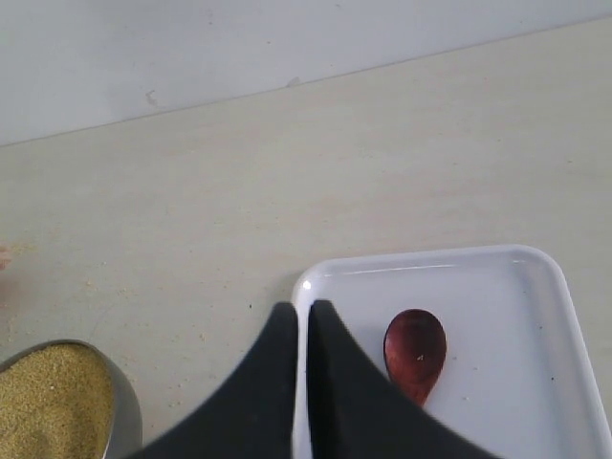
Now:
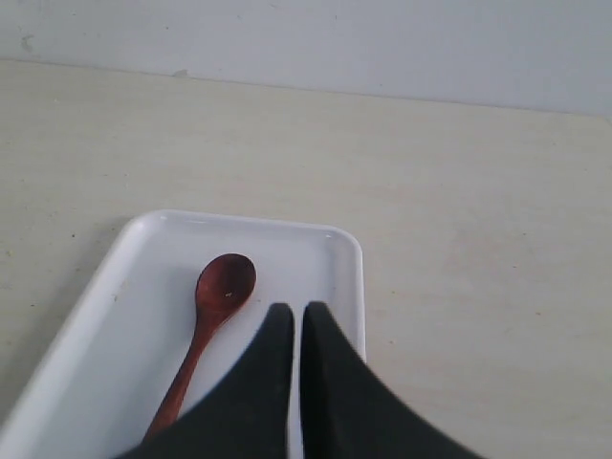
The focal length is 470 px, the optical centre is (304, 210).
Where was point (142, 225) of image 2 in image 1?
[309, 287]
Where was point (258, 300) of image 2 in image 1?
[454, 358]
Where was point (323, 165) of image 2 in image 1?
[480, 157]
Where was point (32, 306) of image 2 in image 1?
hidden
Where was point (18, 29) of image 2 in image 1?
[140, 88]
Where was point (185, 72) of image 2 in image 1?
[298, 80]
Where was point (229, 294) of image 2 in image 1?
[420, 357]
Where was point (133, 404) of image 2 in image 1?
out of view
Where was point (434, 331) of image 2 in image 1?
out of view
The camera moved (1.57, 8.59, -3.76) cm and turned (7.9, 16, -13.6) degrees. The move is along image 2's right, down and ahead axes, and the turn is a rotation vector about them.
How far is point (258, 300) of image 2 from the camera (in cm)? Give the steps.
In image 1: (454, 358)
Lens distortion: small
With the camera's turn undone = (454, 358) rotated by (-7.9, -16, 13.6) degrees = (277, 442)
Disparity in y = 442 − 300 = 142 px
Pixels from centre = 442 − 210 = 232 px
Depth = (focal length × move down − pixels from centre × move ahead) / disparity = (470 × 8.59 − 232 × (-3.76)) / 142 = (4037.3 − (-872.32)) / 142 = 4909.62 / 142 = 34.6 cm
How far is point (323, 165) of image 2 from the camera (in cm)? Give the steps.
In image 1: (480, 157)
Lens distortion: small
With the camera's turn undone = (480, 157) rotated by (-7.9, -16, 13.6) degrees = (342, 248)
Disparity in y = 248 − 165 = 83 px
Pixels from centre = 248 − 210 = 38 px
Depth = (focal length × move down − pixels from centre × move ahead) / disparity = (470 × 8.59 − 38 × (-3.76)) / 83 = (4037.3 − (-142.88)) / 83 = 4180.18 / 83 = 50.4 cm
